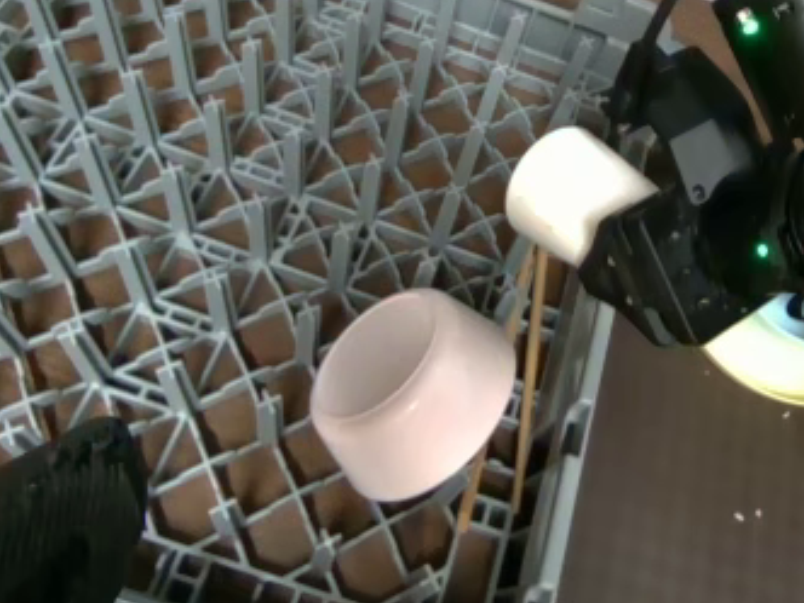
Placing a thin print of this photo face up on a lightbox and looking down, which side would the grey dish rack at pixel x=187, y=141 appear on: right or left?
Left
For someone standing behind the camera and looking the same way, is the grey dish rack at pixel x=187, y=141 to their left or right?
Left
